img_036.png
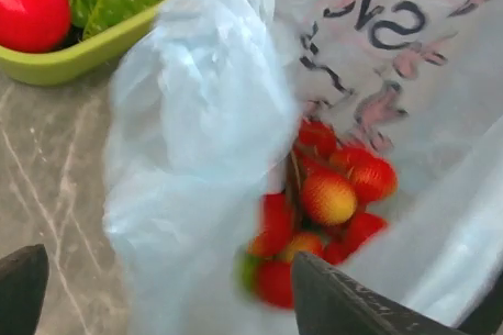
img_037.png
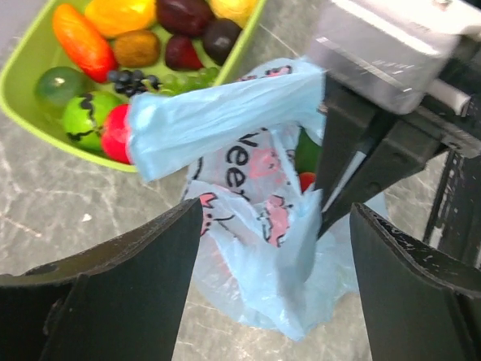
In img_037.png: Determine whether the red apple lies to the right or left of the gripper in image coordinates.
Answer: Left
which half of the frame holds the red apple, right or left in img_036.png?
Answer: Left
